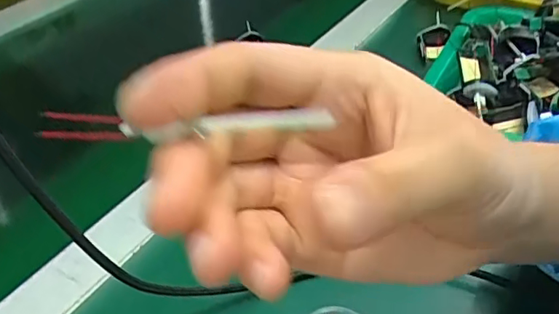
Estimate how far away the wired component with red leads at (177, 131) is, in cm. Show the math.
Opposite edges: (35, 133), (332, 127)
True size: about 7.2 cm
Apparent size = sqrt((332 - 35)^2 + (133 - 127)^2) = 297 px
Focal length: about 540 px
Depth = focal length * true size / apparent size = 540 * 7.2 / 297 = 13.1 cm
